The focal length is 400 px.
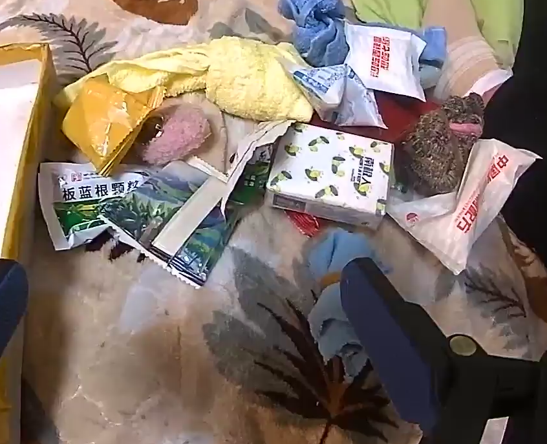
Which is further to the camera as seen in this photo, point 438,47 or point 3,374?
point 438,47

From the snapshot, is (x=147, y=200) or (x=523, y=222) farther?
(x=523, y=222)

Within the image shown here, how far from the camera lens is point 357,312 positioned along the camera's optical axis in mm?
109

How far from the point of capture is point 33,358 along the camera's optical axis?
0.588ft

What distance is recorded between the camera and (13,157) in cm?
24.0

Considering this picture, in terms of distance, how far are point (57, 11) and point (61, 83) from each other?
0.438 ft

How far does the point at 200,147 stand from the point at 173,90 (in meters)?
0.05

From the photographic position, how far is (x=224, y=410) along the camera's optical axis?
0.19 m

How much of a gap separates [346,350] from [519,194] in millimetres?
191

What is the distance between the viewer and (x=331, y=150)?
23.8 cm

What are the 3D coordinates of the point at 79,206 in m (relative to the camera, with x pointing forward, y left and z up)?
(0.226, 0.119, 0.007)

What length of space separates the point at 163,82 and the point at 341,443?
0.27 meters

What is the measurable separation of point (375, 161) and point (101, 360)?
7.53 inches

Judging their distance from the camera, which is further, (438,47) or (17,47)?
(438,47)

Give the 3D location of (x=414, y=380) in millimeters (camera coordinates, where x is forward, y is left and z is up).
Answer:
(77, -31, -34)

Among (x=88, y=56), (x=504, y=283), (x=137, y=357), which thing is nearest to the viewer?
(x=137, y=357)

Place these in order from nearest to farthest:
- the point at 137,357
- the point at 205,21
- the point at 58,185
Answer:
the point at 137,357
the point at 58,185
the point at 205,21

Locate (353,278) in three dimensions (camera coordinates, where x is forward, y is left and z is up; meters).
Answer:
(0.112, -0.023, -0.016)

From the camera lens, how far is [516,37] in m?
0.33

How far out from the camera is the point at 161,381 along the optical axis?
188 millimetres

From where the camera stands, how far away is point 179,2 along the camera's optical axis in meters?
0.36

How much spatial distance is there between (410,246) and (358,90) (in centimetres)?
11.1

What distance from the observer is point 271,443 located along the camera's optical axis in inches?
7.51
